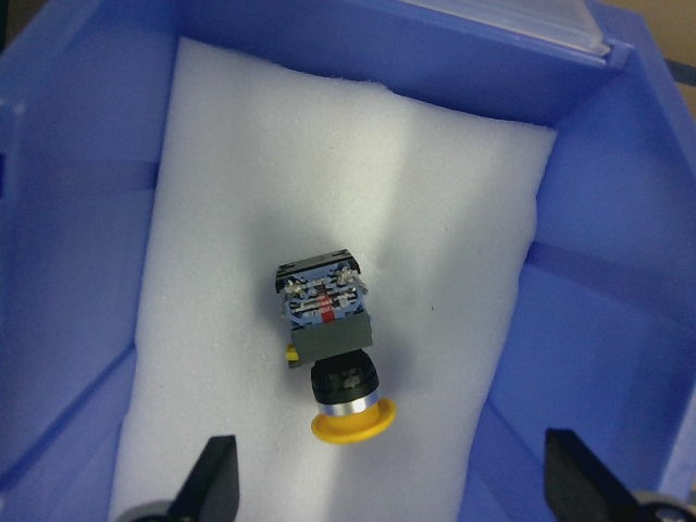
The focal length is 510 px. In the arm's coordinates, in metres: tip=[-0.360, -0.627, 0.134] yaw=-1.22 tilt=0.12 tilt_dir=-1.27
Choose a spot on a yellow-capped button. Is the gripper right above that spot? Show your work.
Yellow-capped button: at (327, 348)
Spot straight below the gripper: (364, 387)
Offset right in the image ≈ -0.015 m
Offset up in the image ≈ 0.018 m
Image right, in the arm's axes = (cos(yaw), sin(yaw)) = (cos(-1.22), sin(-1.22)) = (0.344, -0.939)
Image up, in the arm's axes = (-sin(yaw), cos(yaw)) = (0.939, 0.344)
Move = offset right × image right + offset up × image up = -0.015 × (0.344, -0.939) + 0.018 × (0.939, 0.344) = (0.012, 0.020) m
New position = tip + move = (-0.360, -0.627) + (0.012, 0.020) = (-0.348, -0.607) m
Length of the move = √(0.012² + 0.020²) = 0.023 m
Lined up (within 0.02 m)? 0.023 ≥ 0.02, so no
